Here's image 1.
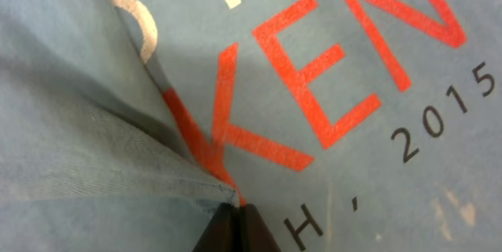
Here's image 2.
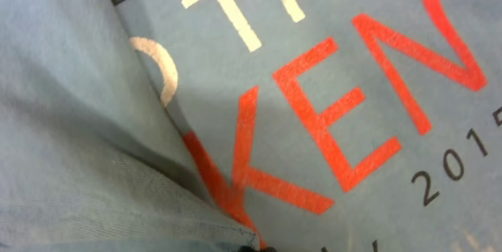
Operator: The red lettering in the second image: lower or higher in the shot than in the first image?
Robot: lower
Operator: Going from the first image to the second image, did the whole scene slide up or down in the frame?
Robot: down
